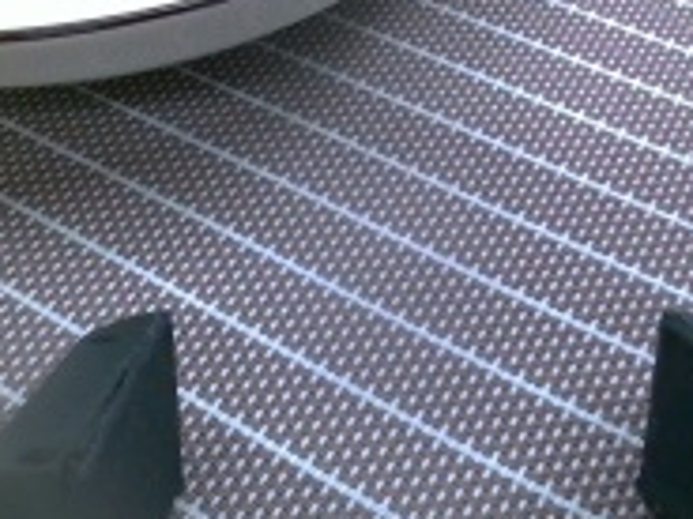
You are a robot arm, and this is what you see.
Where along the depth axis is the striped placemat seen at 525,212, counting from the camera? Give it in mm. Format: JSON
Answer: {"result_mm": 130}
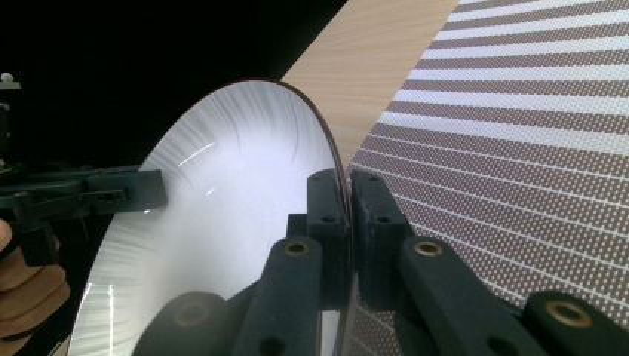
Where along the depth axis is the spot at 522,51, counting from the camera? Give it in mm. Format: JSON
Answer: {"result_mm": 202}
